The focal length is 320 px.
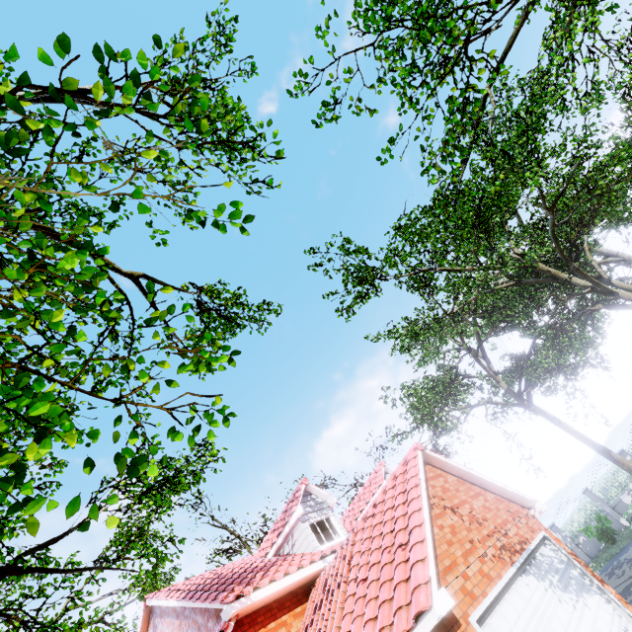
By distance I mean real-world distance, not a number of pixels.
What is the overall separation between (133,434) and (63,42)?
334cm

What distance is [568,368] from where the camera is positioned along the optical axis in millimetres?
17422

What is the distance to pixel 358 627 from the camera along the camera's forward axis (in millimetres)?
6172

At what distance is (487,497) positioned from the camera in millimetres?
8789

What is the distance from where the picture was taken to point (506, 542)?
24.2ft

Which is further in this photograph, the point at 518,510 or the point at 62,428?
the point at 518,510

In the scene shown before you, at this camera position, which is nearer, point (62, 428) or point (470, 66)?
point (62, 428)

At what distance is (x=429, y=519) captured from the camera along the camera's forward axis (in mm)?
6324

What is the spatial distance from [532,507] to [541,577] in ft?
8.05

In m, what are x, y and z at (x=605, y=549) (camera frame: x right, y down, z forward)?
(17.28, 13.93, 18.84)

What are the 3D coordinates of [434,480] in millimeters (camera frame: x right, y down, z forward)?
(3118, 4309, 8281)

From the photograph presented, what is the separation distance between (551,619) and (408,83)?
34.3 feet

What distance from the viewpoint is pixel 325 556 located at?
458 inches

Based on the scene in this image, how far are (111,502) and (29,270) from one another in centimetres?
192

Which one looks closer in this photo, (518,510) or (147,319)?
(147,319)

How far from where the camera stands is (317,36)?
517 centimetres

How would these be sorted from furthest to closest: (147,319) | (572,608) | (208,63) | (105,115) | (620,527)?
(620,527)
(208,63)
(572,608)
(147,319)
(105,115)

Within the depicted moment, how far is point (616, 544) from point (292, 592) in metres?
19.9

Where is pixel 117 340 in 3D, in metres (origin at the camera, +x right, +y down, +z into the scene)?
(-5.78, 0.70, 9.17)

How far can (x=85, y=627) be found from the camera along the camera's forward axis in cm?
844

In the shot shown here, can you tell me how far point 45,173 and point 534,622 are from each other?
9815mm

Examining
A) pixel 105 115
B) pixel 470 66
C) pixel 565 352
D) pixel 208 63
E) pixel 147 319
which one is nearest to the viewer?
pixel 105 115

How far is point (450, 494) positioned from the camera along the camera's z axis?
8055 mm
